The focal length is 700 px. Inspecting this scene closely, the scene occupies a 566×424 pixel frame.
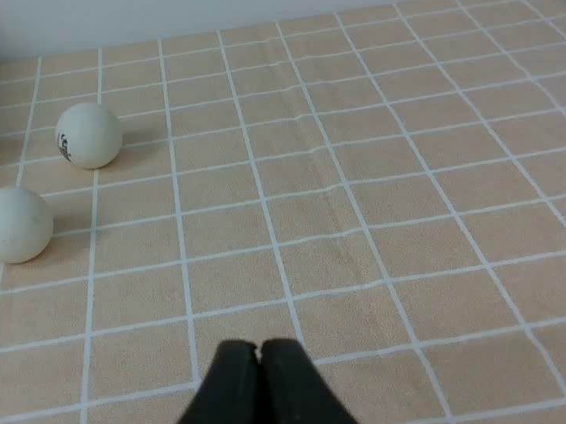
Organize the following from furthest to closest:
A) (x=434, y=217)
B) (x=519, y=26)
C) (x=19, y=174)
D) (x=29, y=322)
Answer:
(x=519, y=26)
(x=19, y=174)
(x=434, y=217)
(x=29, y=322)

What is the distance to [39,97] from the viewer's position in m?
0.51

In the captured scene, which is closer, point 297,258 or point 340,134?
point 297,258

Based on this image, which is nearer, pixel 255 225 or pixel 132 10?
pixel 255 225

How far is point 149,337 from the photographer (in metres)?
0.32

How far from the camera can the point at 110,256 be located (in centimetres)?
36.3

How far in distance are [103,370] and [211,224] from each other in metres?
0.10

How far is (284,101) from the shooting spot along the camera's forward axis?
1.559 feet

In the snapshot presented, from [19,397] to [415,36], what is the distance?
0.38 m

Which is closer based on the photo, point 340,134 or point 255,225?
point 255,225

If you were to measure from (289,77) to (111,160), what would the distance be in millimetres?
145

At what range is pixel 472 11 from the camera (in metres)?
0.56

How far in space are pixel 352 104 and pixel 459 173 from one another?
0.319ft

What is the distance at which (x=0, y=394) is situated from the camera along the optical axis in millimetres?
298

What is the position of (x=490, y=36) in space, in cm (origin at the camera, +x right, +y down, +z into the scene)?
(15.0, -12.7, 52.5)

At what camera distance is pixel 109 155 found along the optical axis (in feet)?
1.37

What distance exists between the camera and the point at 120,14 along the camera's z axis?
0.55m

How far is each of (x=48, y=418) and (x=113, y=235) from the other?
0.12 m

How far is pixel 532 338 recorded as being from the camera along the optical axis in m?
0.31

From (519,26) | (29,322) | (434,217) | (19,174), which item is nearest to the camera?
(29,322)

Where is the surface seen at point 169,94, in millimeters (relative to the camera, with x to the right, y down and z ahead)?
(-81, -84, 495)

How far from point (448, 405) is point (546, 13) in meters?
0.37

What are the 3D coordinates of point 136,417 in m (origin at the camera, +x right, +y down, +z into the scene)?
(-0.060, 0.084, 0.285)
